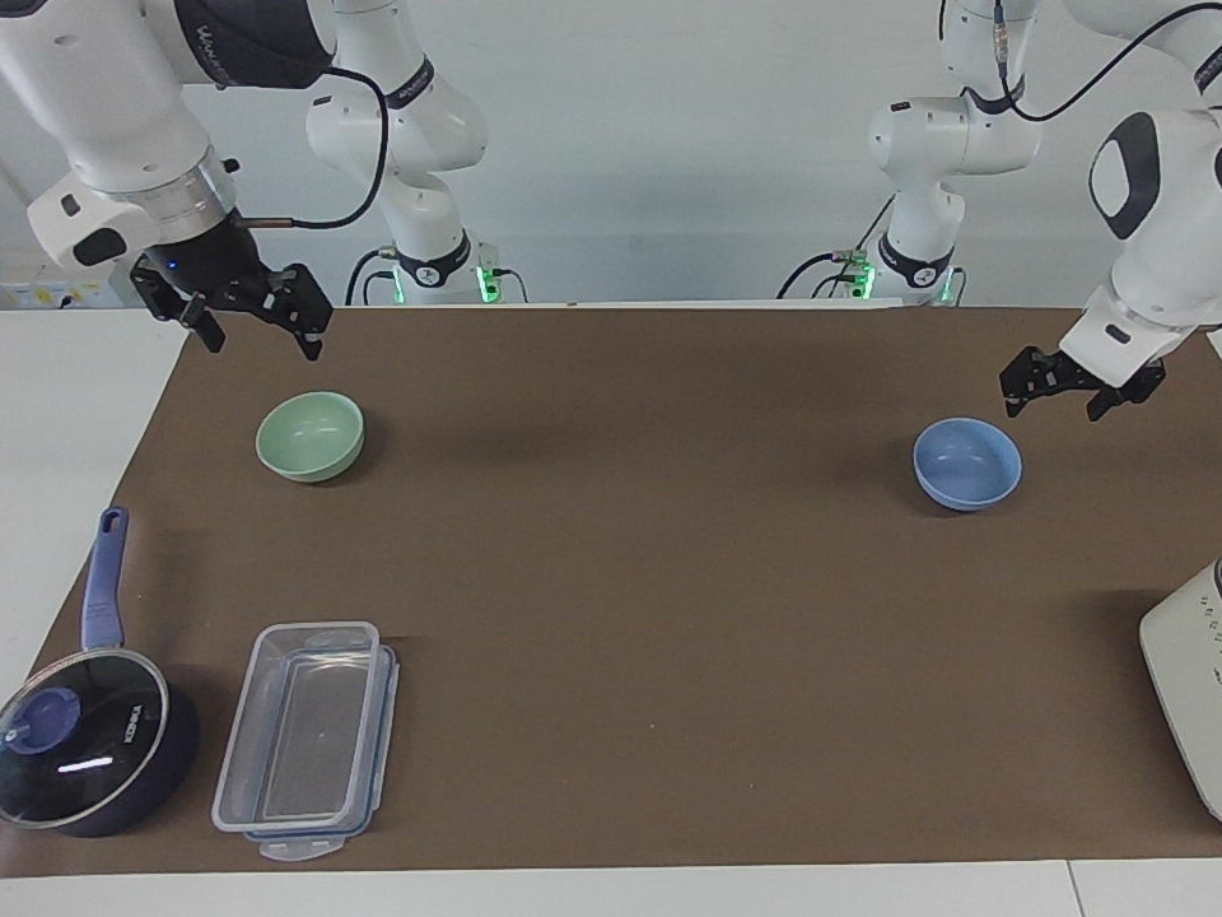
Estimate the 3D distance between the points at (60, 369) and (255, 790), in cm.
74.4
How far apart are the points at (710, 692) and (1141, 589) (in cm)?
55.7
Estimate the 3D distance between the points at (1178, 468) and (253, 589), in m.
1.228
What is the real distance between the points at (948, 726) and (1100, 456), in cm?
47.1
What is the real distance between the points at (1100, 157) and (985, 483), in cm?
46.7
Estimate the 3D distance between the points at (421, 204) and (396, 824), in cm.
86.8
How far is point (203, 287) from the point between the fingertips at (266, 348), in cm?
12.6
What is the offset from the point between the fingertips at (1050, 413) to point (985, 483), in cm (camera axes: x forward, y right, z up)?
17.0, -0.6, -8.4
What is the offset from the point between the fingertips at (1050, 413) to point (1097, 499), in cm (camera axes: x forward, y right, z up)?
17.3, 14.6, -10.6
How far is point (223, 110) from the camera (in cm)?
159.3
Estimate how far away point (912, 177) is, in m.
1.160
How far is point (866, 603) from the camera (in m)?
0.960
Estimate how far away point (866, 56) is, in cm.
156.3
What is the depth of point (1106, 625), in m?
0.946
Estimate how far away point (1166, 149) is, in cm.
62.7
